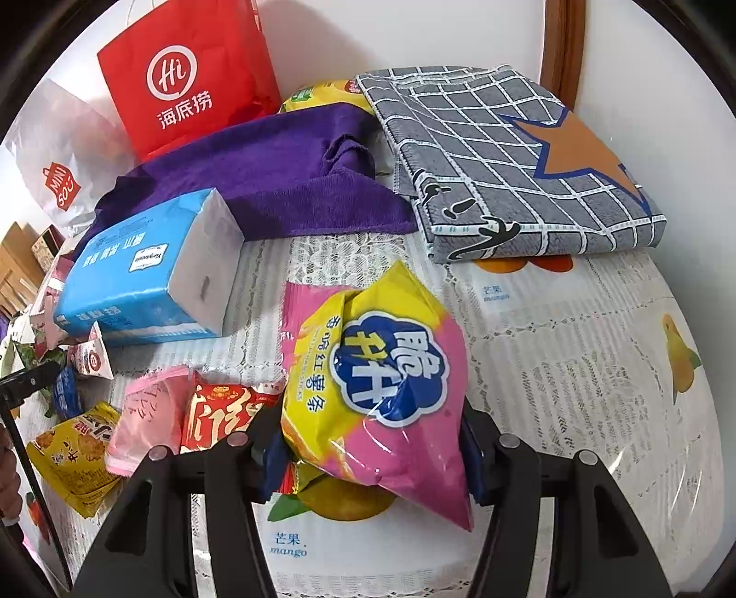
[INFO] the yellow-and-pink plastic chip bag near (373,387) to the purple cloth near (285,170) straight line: 0.245 meters
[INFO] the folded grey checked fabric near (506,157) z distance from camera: 0.203 meters
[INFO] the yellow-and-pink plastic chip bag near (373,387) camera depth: 0.077 meters
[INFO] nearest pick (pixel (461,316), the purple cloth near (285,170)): pixel (461,316)
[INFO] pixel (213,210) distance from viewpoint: 0.146 meters
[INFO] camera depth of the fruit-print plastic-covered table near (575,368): 0.126 meters
